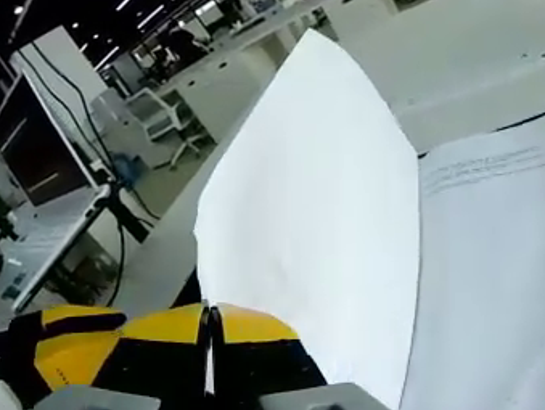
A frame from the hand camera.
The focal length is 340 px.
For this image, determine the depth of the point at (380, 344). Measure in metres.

0.190 metres

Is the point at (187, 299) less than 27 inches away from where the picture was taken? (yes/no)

Yes

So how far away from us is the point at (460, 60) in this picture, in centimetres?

46.7 centimetres

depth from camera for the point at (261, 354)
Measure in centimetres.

8.4 centimetres

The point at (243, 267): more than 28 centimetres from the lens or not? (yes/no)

No

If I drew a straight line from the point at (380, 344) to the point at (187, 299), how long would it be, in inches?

10.8 inches

